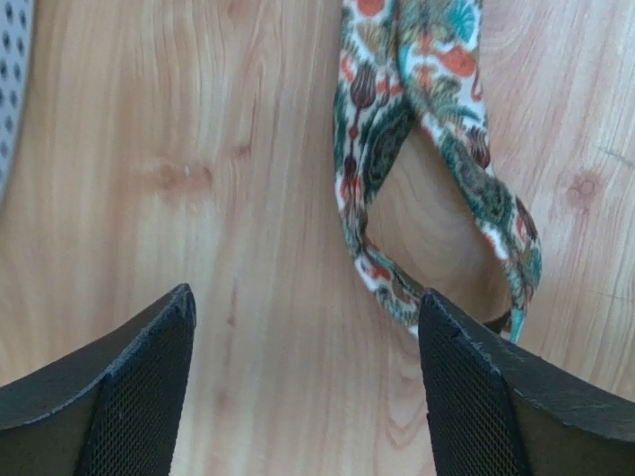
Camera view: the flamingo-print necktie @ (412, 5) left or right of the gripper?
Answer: That's right.
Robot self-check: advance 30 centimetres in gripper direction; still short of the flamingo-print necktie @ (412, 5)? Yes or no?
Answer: No
